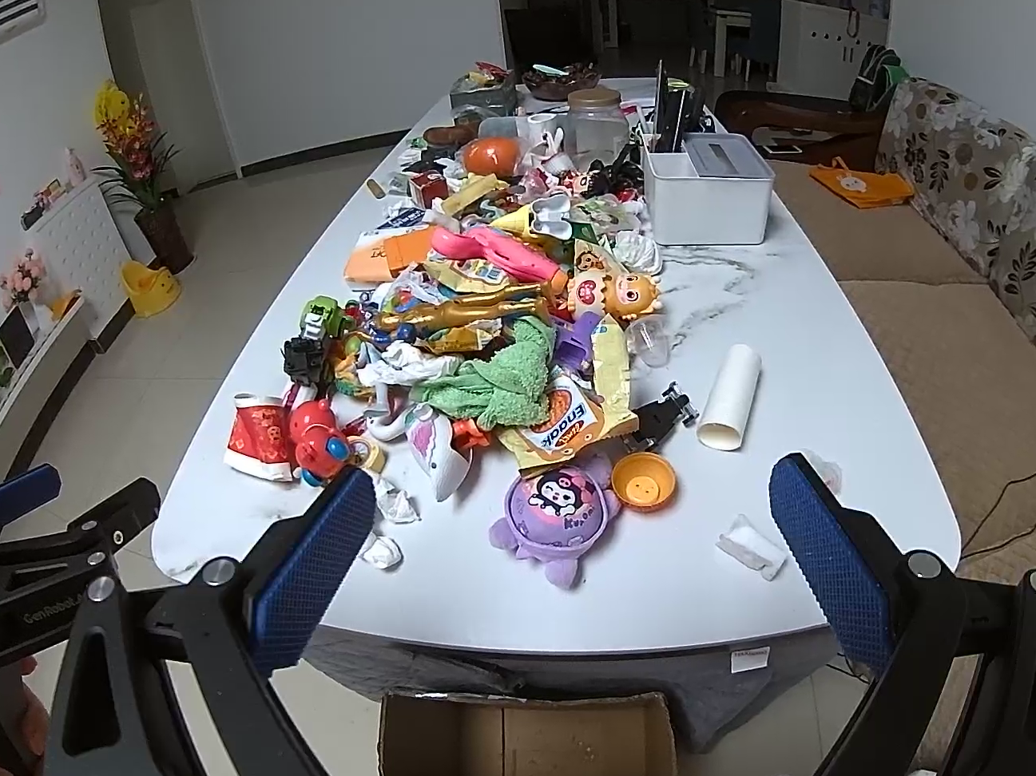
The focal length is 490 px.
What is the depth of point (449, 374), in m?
0.389
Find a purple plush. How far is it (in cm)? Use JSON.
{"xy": [561, 509], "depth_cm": 32.1}
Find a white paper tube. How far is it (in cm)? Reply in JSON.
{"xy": [725, 416], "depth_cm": 39.5}
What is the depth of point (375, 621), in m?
0.308
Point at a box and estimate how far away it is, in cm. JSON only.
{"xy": [708, 192], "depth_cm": 60.2}
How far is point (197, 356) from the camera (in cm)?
167.4
